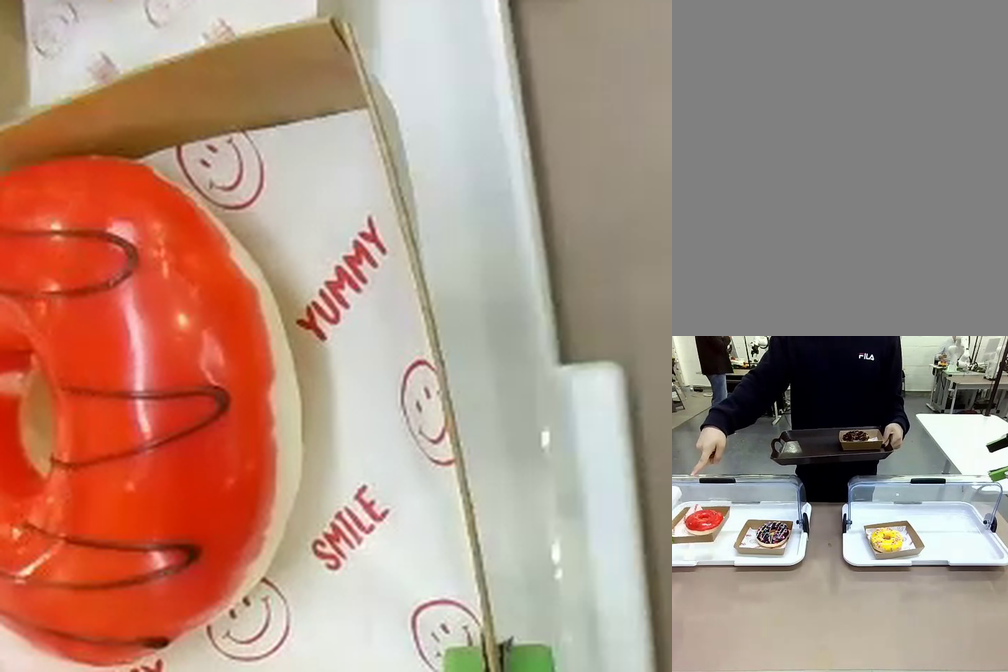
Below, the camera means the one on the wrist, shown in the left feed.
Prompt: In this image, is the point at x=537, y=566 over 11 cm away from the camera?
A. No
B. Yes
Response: B

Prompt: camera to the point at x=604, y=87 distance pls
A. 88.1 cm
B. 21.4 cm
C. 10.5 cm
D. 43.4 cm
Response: B

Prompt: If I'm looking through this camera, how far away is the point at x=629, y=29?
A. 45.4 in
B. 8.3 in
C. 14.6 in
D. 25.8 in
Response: B

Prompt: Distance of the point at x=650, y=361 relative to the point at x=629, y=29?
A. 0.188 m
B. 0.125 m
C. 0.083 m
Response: C

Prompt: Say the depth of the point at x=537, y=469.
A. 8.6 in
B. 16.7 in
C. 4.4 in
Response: A

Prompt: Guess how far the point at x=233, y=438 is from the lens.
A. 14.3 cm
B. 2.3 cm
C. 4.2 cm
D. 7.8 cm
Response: A

